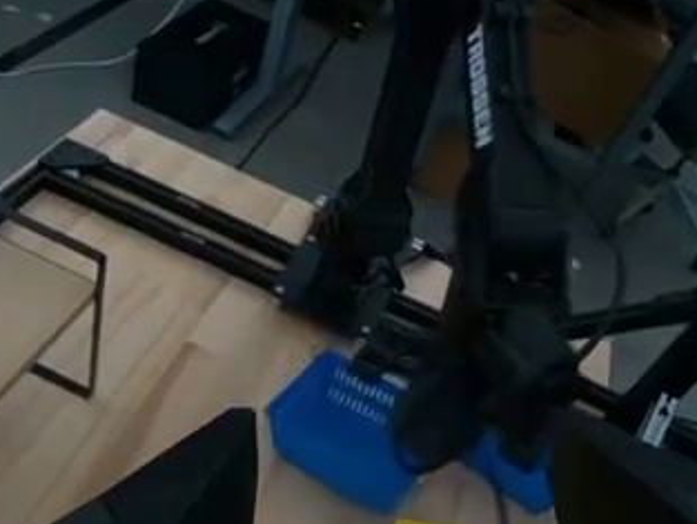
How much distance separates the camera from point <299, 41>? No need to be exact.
~331 cm.
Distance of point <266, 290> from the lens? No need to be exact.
~85 cm.
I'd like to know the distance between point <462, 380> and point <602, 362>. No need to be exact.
~44 cm.
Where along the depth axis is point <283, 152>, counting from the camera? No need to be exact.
~264 cm.
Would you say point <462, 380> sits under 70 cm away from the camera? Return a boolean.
True
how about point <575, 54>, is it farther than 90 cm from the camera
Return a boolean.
True
